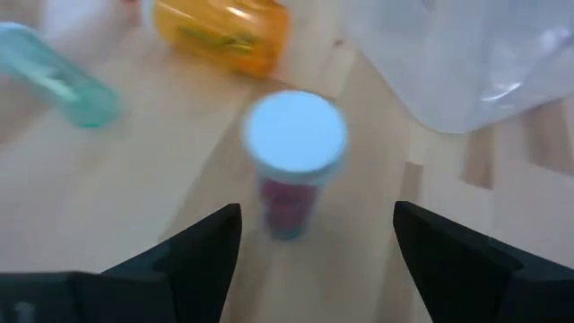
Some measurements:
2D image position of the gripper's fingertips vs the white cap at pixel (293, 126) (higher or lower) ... lower
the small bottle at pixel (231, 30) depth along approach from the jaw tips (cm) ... 6.0
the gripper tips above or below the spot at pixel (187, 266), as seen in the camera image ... above
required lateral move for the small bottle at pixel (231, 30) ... left
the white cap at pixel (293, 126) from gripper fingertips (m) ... 0.046
